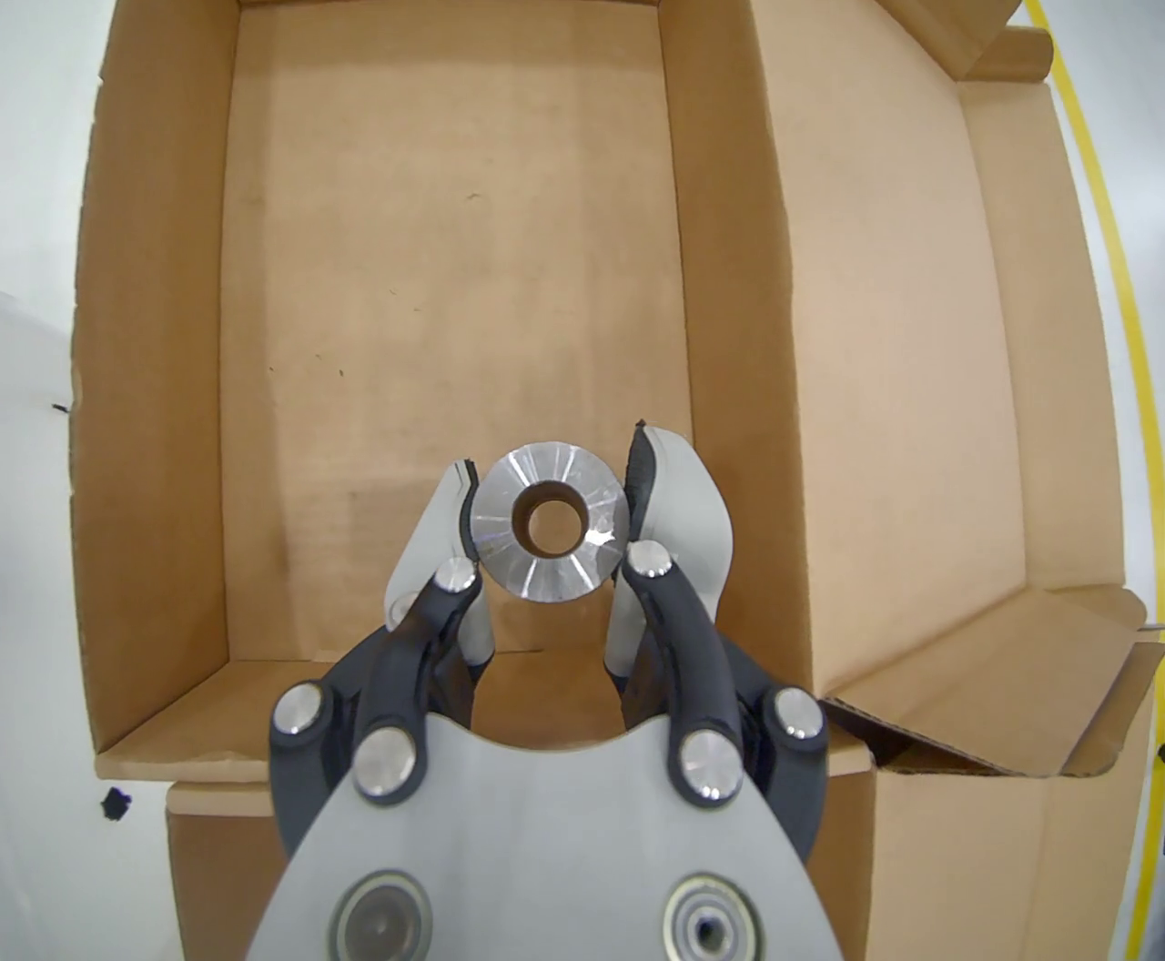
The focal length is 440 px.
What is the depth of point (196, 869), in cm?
11.8
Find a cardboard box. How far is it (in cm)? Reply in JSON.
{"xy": [378, 241], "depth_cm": 18.7}
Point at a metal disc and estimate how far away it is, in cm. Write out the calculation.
Location: (531, 475)
Edges: (549, 441), (549, 601)
Span in pixels = 601 - 441 = 160 px
Actual span ≈ 4.0 cm
Depth = focal length × actual span / span in pixels = 440 × 4.0 / 160 = 11.0 cm
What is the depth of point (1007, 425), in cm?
22.7
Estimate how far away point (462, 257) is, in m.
0.190
